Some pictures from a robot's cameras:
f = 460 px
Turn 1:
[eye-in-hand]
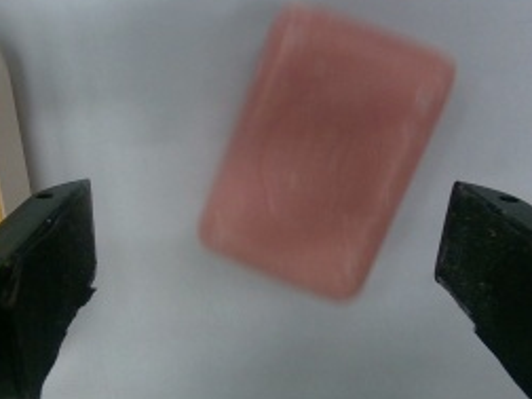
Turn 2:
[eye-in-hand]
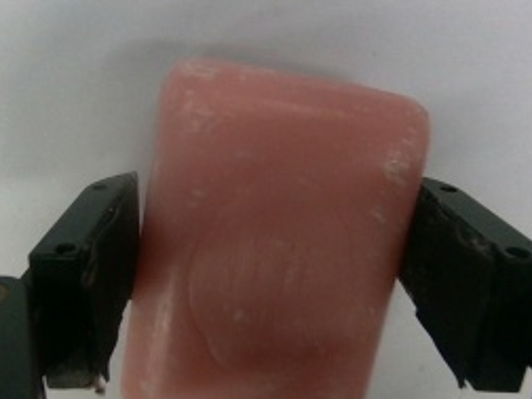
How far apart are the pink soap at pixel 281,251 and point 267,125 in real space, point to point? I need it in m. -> It comes to 0.021 metres.
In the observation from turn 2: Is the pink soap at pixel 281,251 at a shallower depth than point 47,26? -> yes
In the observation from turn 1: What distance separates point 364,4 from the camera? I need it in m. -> About 0.149 metres from the camera.
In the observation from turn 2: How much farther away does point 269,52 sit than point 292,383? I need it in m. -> Close to 0.026 metres.
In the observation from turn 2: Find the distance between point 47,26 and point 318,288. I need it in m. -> roughly 0.083 metres
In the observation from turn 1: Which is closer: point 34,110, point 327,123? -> Point 327,123, by the look of it.
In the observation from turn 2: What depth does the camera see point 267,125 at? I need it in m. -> About 0.076 metres.
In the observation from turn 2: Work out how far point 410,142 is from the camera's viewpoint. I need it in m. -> About 0.080 metres from the camera.
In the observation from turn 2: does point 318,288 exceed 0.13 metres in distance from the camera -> no
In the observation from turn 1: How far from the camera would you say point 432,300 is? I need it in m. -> I'd say 0.168 metres.
